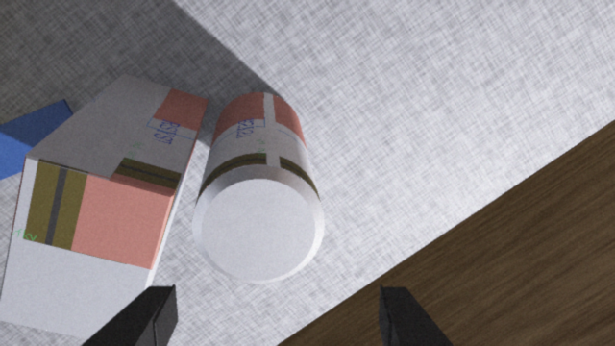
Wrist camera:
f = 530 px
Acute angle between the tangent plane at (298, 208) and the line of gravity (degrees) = 90
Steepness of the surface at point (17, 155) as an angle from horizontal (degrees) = 0
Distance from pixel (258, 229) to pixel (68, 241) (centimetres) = 7.0
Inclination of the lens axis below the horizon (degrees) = 68
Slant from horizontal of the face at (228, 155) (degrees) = 90
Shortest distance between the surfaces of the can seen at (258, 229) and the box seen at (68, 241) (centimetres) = 0.9
